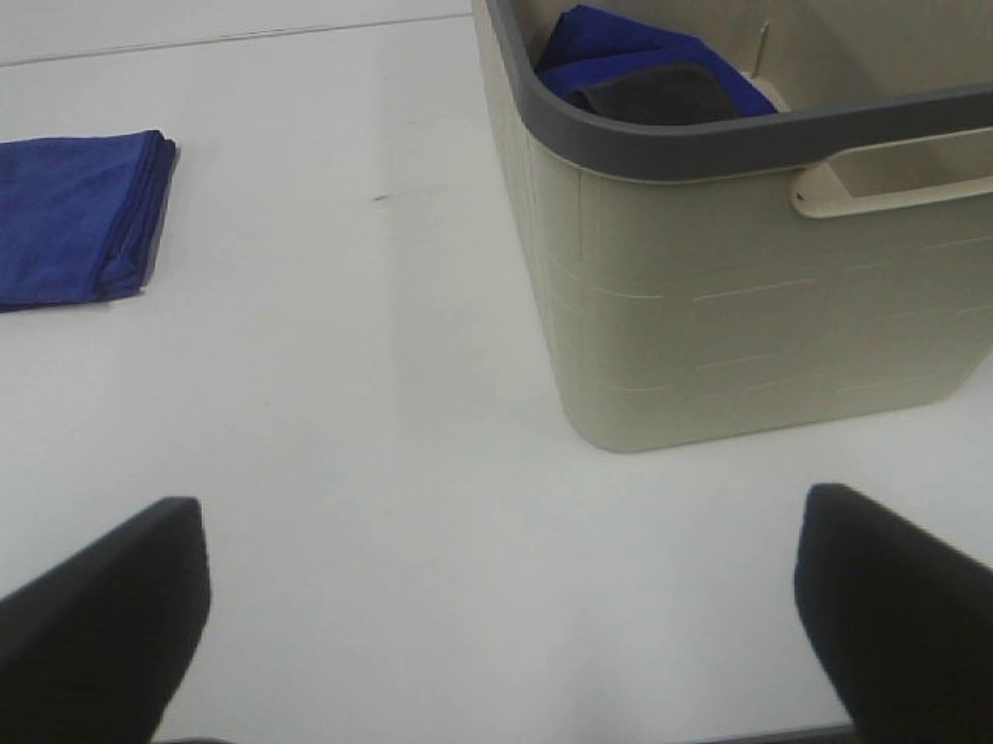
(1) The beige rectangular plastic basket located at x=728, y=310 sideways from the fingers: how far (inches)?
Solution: The left-right offset of the beige rectangular plastic basket located at x=728, y=310 with respect to the end effector is 3.8 in right.
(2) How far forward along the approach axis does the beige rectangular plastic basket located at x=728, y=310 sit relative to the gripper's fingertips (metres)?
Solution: Looking down the gripper's axis, the fingertips are behind the beige rectangular plastic basket located at x=728, y=310 by 0.193 m.
